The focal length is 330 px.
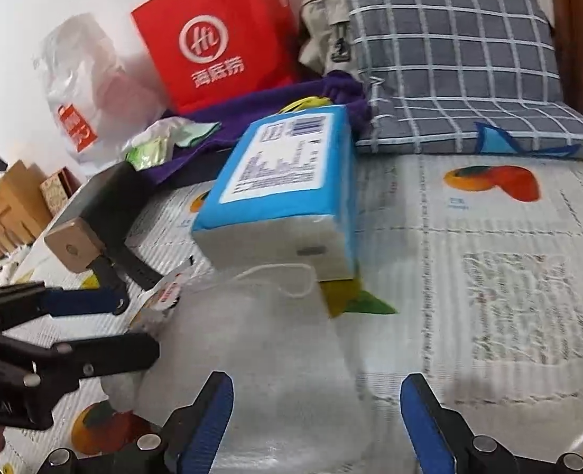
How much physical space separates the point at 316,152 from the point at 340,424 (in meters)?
0.16

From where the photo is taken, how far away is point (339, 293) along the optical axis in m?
0.19

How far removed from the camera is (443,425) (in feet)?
0.23

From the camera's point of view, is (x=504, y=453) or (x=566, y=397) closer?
(x=504, y=453)

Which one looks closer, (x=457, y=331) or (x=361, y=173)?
(x=457, y=331)

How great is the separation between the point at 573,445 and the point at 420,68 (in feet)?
1.31

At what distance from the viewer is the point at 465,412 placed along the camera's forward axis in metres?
0.12

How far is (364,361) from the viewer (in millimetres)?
151

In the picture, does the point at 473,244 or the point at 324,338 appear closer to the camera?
the point at 324,338

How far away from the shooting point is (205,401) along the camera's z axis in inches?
3.47

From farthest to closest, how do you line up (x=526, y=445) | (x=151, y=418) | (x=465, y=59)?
(x=465, y=59) → (x=151, y=418) → (x=526, y=445)

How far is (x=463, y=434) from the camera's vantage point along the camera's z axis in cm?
6.4

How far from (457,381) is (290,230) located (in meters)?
0.12

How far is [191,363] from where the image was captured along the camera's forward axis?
0.479ft

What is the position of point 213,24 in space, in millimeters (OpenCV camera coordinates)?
(-127, -340, 424)

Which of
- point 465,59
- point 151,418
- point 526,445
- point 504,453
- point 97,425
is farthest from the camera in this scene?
point 465,59

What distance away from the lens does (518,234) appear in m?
0.18

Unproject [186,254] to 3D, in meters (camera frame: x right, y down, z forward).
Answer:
(-0.091, 0.013, 0.273)

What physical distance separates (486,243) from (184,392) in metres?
0.20

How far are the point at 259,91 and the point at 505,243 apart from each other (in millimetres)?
431

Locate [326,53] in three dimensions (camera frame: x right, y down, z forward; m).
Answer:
(0.047, -0.285, 0.441)

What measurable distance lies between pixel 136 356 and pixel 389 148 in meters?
0.26

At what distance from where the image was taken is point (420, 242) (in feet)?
0.66
